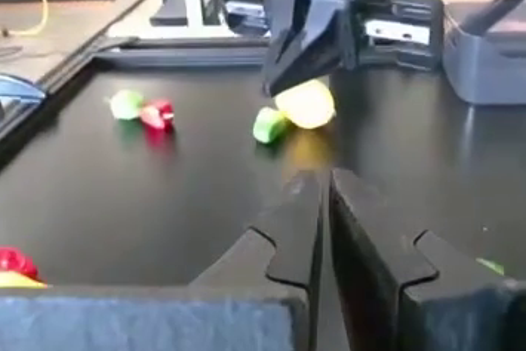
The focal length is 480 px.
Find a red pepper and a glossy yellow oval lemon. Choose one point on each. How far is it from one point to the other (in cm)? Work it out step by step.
Red pepper: at (3, 259), depth ≈ 31.7 cm
Glossy yellow oval lemon: at (305, 102), depth ≈ 48.5 cm
Gap in the image plane ≈ 23.4 cm
Depth gap = 48.5 − 31.7 = 16.8 cm
Total distance = √(gap in the image plane² + depth gap²) = √(23.4² + 16.8²) = 28.8 cm
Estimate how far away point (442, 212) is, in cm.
37.7
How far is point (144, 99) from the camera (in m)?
0.54
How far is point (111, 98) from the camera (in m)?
0.59
